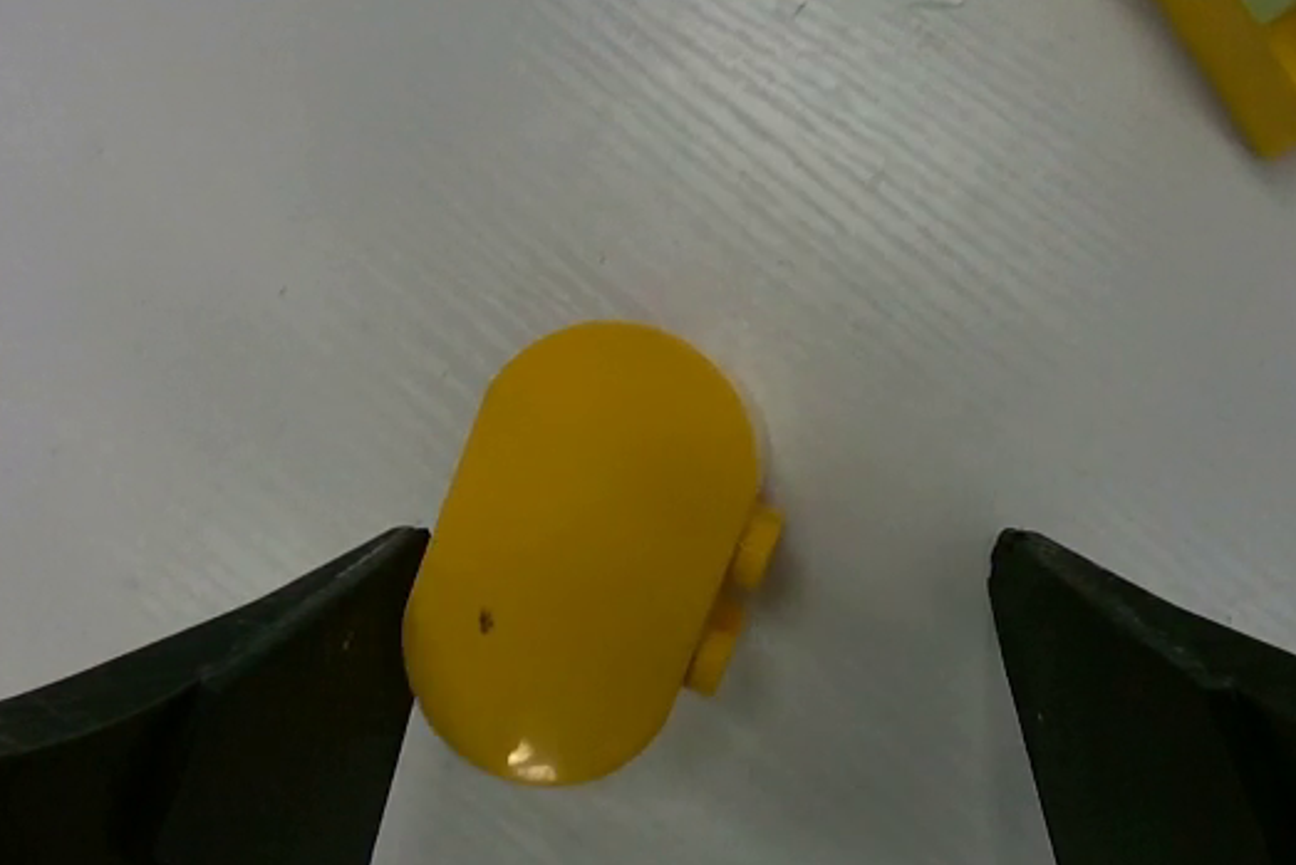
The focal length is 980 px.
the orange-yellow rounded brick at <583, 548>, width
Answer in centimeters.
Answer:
around 4.4 centimeters
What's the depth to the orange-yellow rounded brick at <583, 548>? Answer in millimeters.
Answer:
around 126 millimeters
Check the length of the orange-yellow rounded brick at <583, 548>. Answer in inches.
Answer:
around 2.4 inches
